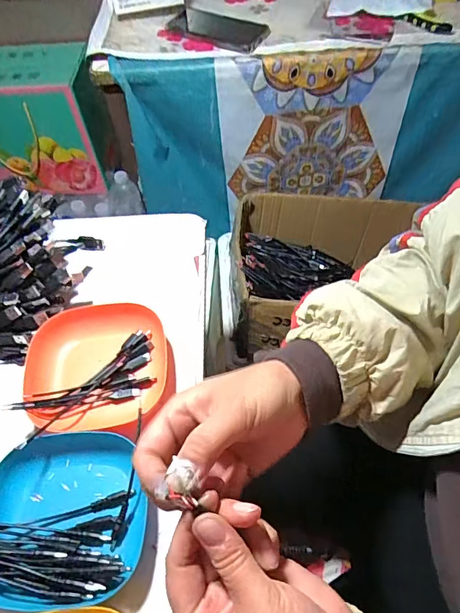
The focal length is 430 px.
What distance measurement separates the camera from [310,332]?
0.309 metres

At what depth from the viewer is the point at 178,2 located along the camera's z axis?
0.793 metres

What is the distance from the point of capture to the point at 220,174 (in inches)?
34.78

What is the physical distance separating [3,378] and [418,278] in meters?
0.412

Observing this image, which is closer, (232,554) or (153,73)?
(232,554)

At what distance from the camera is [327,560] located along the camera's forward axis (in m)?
0.477

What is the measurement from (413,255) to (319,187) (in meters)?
0.576

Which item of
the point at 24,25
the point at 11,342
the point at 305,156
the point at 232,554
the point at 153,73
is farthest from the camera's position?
the point at 24,25

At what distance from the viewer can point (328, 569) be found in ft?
1.549

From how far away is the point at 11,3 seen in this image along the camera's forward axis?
913 millimetres

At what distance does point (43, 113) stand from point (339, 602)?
95.2cm

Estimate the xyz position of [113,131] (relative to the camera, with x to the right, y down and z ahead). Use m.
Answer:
(-0.265, -0.384, 1.061)

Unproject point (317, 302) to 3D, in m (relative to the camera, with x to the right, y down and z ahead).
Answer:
(0.067, 0.001, 0.328)

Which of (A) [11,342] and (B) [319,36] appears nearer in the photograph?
(A) [11,342]

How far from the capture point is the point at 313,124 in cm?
81.2

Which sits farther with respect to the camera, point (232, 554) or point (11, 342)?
point (11, 342)

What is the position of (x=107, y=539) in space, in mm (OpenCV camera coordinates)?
(-103, 197, 331)

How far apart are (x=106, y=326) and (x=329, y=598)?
327 millimetres

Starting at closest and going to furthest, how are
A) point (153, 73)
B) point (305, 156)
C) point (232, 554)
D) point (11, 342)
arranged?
point (232, 554) → point (11, 342) → point (153, 73) → point (305, 156)

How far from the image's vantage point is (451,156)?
87.1 centimetres

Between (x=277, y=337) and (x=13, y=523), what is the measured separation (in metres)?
0.479

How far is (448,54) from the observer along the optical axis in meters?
0.724

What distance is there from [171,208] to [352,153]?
1.196 feet
